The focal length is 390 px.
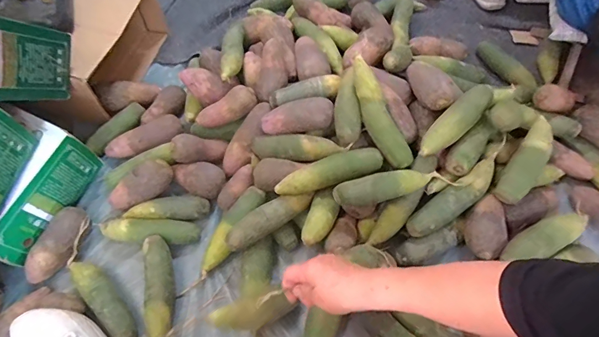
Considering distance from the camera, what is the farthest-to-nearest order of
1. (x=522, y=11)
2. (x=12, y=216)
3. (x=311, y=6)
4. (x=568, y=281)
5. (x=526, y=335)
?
(x=522, y=11) → (x=311, y=6) → (x=12, y=216) → (x=526, y=335) → (x=568, y=281)

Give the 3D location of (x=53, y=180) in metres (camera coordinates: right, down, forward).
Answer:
(-0.492, 0.025, 0.776)

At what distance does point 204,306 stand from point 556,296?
1.990 feet

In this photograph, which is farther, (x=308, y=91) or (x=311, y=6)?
(x=311, y=6)

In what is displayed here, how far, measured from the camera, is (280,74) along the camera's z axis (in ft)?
2.96

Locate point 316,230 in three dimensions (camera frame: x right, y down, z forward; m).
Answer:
(0.031, 0.116, 0.721)

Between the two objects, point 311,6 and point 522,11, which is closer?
point 311,6

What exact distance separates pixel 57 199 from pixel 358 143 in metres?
0.63

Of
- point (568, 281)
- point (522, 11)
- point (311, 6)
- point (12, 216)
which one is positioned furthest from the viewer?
point (522, 11)

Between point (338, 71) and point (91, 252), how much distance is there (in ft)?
2.25

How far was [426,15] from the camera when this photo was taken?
1.21m

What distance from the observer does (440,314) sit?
0.40 m

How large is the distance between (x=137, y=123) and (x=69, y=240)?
32.3cm

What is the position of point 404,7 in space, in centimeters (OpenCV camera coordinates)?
(29.7, -45.7, 109.8)

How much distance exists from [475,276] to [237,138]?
0.60 metres

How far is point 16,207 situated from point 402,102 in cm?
78.0

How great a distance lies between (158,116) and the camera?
92.7 cm

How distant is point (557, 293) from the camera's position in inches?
12.20

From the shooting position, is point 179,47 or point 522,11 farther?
point 522,11

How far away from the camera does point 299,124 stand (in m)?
0.80

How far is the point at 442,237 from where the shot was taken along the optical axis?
0.77 metres

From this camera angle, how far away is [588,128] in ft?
2.90

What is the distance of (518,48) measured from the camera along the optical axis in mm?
1144
